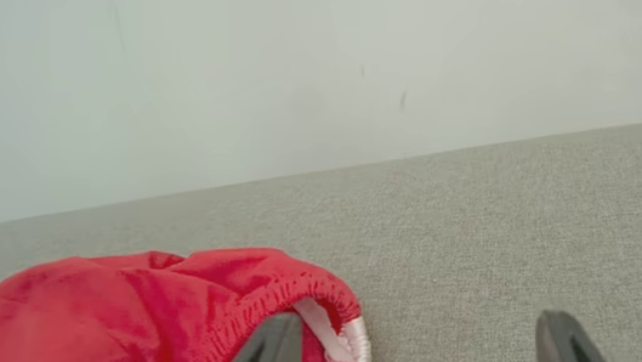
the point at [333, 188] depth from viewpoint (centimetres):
43.3
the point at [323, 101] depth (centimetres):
64.8
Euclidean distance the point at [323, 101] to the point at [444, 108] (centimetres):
12.5
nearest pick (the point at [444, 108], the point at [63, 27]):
point at [444, 108]
